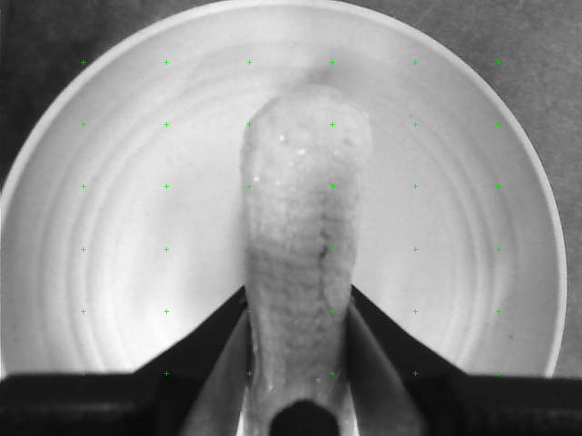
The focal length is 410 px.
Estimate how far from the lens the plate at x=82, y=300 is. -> 0.148 m
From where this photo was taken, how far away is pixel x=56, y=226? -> 0.141 m
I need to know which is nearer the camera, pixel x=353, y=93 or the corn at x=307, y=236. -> the corn at x=307, y=236
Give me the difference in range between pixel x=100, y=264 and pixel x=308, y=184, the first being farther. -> 0.048 m
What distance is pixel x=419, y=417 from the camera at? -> 0.073 m
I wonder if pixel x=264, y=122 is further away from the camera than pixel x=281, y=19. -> no
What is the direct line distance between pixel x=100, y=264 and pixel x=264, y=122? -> 0.087 m
